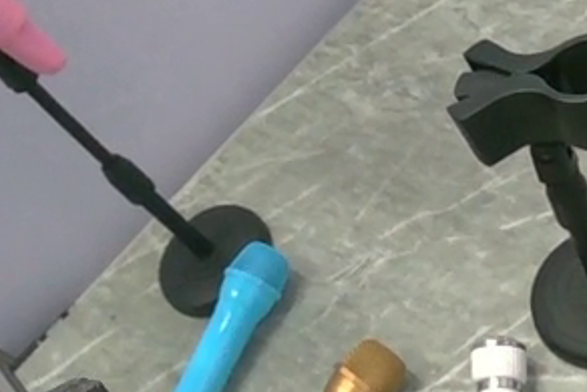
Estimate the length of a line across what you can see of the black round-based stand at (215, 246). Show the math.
Real span ≈ 10.6 cm
Opposite edges: (170, 302), (247, 209)
Span in the image = √((247 − 170)² + (302 − 209)²) = 121 px
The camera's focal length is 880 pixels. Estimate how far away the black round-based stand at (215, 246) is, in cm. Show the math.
Distance from the camera = focal length × real span ÷ span in the image = 880 × 10.6 ÷ 121 = 77.1 cm
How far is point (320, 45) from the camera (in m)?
0.88
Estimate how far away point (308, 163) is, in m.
0.80
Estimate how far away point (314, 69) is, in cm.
86.5
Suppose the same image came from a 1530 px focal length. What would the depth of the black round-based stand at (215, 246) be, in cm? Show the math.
Distance from the camera = focal length × real span ÷ span in the image = 1530 × 10.6 ÷ 121 = 134.0 cm
